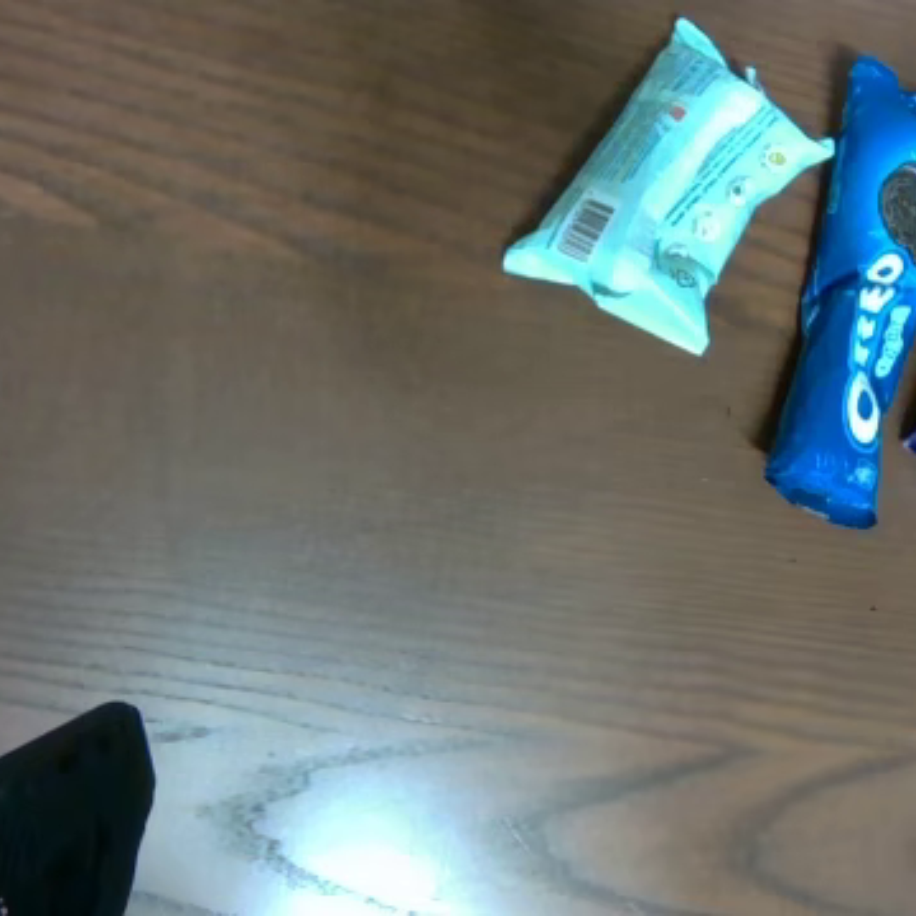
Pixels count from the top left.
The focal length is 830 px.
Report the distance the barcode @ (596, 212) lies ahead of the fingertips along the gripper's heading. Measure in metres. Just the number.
0.248
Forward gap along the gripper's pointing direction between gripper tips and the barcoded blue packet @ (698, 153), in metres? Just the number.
0.262
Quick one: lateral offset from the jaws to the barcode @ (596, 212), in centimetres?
right 2.2
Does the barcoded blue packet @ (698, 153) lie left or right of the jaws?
right
